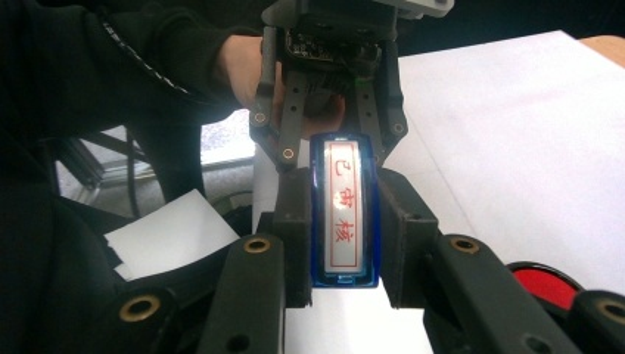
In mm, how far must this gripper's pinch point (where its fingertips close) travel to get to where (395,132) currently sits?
67

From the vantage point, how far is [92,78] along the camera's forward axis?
0.283 meters

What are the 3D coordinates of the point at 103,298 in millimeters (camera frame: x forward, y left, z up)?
(267, 175, -103)

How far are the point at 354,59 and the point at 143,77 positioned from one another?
0.209 meters

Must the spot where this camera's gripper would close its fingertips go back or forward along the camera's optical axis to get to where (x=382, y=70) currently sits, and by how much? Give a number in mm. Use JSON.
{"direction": "forward", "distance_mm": 56}

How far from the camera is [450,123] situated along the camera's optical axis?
1.269 feet

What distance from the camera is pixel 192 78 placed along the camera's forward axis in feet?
0.855

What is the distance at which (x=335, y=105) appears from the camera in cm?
20.6

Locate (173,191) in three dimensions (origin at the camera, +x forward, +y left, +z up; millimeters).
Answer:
(495, 215, -23)

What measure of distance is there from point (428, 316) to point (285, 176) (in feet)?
0.183

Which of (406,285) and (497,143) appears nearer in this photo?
(406,285)

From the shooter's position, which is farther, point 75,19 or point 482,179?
point 482,179

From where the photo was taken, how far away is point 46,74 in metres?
0.277

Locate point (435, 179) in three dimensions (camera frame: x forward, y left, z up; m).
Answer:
(0.330, -0.128, -0.003)

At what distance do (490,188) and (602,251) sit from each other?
96 mm

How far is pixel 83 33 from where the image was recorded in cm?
27.1

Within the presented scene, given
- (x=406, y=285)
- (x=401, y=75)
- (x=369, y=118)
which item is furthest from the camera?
(x=401, y=75)

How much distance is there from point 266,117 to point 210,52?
12.5cm

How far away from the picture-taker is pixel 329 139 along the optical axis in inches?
4.12

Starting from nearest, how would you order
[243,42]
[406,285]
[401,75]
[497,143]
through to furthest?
1. [406,285]
2. [243,42]
3. [497,143]
4. [401,75]

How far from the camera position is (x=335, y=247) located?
0.092 m

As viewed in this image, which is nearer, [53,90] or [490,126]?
[53,90]

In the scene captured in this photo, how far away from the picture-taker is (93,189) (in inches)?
55.81

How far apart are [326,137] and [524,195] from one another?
0.281 m

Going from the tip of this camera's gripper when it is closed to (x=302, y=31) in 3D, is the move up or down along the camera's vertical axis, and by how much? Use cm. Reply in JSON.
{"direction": "up", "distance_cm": 7.6}

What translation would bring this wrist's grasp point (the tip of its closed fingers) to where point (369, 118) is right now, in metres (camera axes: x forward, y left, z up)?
(0.051, -0.020, 0.036)

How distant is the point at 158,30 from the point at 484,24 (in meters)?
1.114
